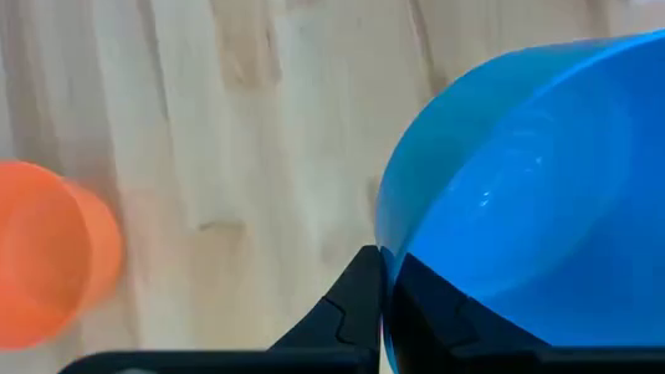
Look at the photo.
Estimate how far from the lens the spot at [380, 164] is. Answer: 273 mm
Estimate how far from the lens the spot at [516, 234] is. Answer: 144 mm
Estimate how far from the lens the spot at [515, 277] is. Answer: 149 mm
